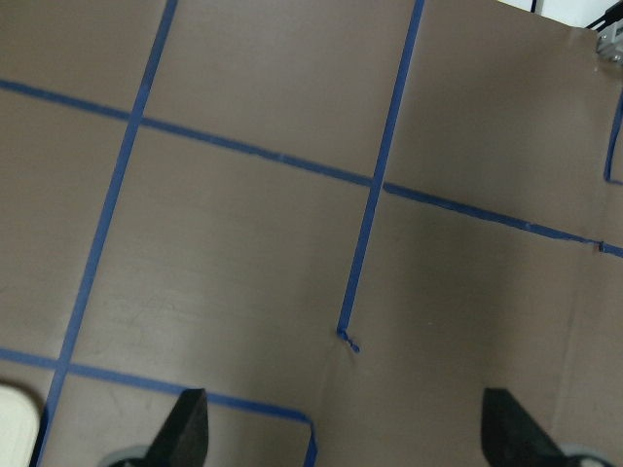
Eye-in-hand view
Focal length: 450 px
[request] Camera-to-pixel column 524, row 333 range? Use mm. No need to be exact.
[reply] 463
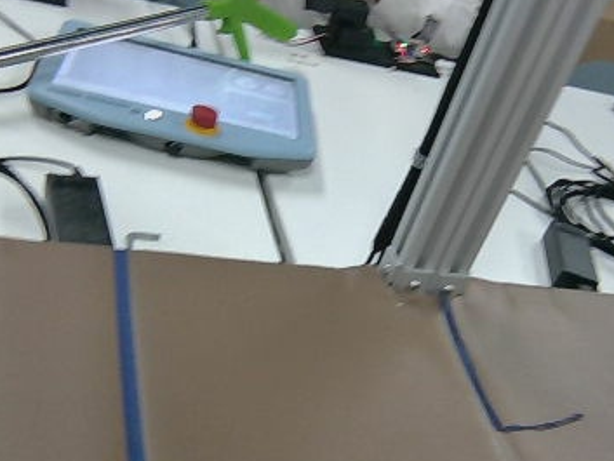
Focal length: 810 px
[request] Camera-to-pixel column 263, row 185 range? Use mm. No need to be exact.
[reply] 863
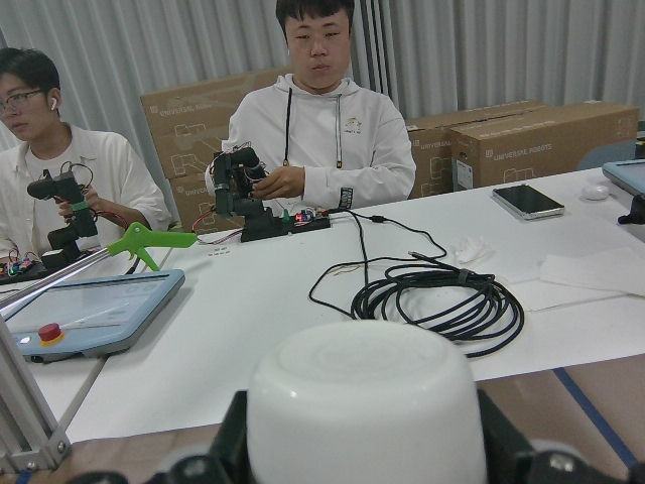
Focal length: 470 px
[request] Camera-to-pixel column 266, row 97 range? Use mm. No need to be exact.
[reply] 1363
